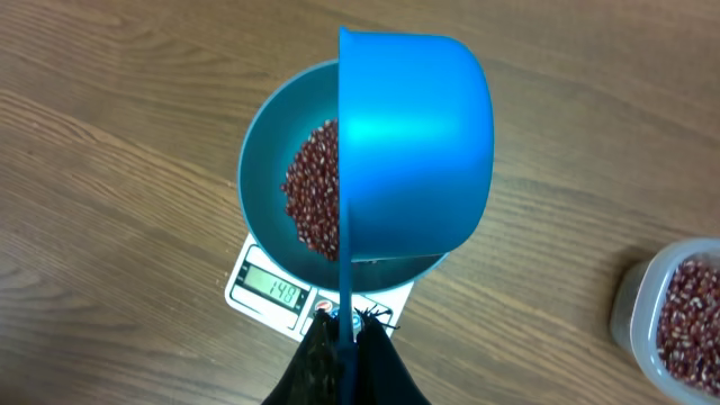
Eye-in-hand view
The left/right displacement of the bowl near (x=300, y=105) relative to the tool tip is 46 mm to the left.
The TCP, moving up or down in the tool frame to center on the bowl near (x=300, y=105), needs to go 20 mm up.
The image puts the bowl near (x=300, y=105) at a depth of 289 mm.
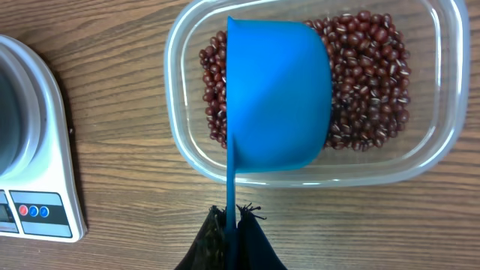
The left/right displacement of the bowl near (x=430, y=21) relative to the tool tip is 141 mm to the right.
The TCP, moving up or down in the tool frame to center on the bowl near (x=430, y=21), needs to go 73 mm up.
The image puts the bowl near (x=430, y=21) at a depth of 177 mm.
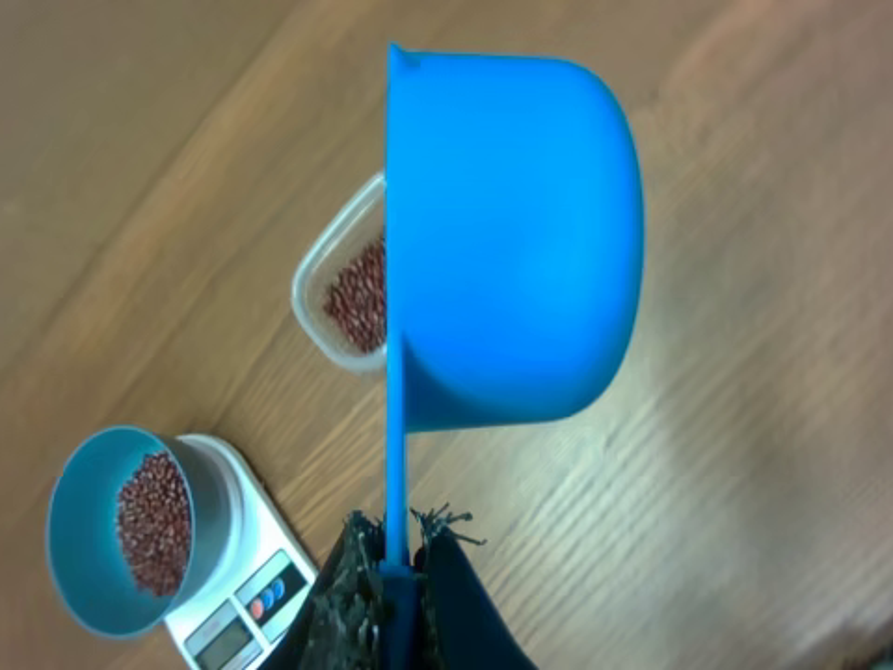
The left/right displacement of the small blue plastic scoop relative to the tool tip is 16 mm to the right.
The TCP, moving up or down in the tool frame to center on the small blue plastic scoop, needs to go 46 mm up.
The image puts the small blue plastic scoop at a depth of 96 mm.
